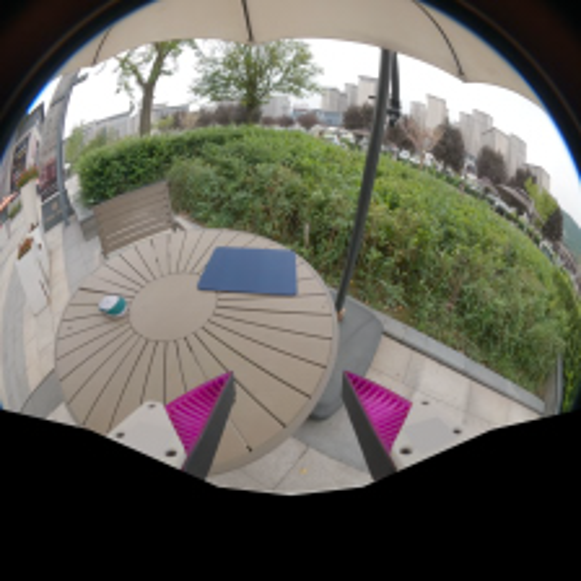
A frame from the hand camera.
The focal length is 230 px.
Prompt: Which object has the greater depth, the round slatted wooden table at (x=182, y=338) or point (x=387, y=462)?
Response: I think the round slatted wooden table at (x=182, y=338).

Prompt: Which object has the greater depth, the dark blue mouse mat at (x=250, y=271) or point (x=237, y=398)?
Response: I think the dark blue mouse mat at (x=250, y=271).

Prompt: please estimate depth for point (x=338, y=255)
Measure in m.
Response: Maybe 1.654m.

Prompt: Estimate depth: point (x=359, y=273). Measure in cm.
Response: Point (x=359, y=273) sits about 158.6cm away.

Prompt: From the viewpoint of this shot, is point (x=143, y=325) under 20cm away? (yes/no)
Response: No.

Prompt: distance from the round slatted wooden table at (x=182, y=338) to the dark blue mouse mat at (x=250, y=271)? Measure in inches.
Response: Best guess: 10.3in.

